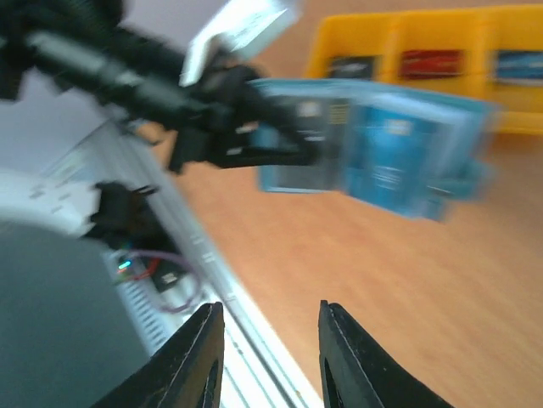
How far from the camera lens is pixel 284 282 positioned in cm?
49.1

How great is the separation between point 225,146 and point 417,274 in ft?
1.110

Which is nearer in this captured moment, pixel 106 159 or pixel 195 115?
pixel 195 115

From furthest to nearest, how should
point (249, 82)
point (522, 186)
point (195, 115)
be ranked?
point (522, 186) > point (249, 82) > point (195, 115)

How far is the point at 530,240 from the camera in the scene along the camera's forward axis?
42.0 cm

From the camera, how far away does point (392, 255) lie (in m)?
0.462

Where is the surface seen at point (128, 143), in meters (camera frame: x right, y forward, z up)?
(-0.291, 0.689, 0.121)

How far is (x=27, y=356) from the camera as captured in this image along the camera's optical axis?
56.2 centimetres

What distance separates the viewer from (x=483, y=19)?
0.469 meters

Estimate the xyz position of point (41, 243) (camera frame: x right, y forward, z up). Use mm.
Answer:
(-446, 648, -82)

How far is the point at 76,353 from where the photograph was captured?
0.538m

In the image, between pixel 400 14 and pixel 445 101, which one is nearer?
pixel 445 101

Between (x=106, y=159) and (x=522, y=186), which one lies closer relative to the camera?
(x=522, y=186)

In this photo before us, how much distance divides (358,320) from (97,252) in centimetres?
46.3

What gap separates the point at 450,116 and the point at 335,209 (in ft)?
1.046

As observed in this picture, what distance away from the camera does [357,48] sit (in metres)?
0.573

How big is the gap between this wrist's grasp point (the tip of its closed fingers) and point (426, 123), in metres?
0.170

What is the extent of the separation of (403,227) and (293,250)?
0.161 metres

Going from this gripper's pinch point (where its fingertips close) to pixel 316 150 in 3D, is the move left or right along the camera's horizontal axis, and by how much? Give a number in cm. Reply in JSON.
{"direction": "right", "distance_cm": 3.5}

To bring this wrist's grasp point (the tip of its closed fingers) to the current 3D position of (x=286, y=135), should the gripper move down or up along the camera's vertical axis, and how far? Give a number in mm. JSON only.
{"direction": "up", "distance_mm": 80}

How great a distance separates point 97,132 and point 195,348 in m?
0.776

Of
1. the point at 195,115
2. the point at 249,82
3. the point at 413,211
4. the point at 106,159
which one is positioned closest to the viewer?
the point at 195,115

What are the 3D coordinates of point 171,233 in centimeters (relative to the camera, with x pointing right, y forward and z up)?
(-16.8, 57.7, -5.5)

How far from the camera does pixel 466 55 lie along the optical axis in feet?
1.700

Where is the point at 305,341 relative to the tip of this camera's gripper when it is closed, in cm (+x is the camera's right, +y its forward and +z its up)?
(4.9, 35.7, -15.6)

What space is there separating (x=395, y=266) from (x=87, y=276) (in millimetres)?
515

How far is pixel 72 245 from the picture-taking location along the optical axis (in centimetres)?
62.5
